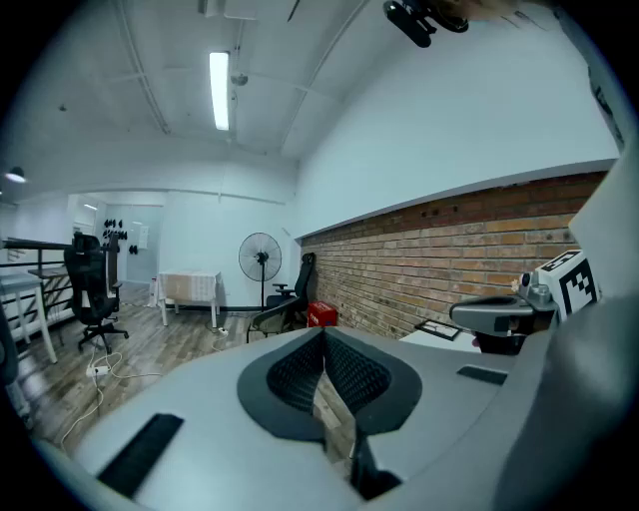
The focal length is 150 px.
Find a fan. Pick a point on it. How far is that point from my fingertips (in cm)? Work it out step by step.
Where the fingertips would meet: pixel (330, 322), depth ≈ 11.0 cm
Fan: pixel (261, 255), depth ≈ 227.5 cm
Ahead = object depth - fingertip depth = 227.5 - 11.0 = 216.5 cm
Right of the fingertips ≈ -93.3 cm
Down from the fingertips ≈ -3.4 cm
Straight-line distance = √(ahead² + right² + down²) = √(216.5² + (-93.3)² + (-3.4)²) = 235.8 cm
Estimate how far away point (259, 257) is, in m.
2.278
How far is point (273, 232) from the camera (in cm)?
274.0
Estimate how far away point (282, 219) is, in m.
2.822
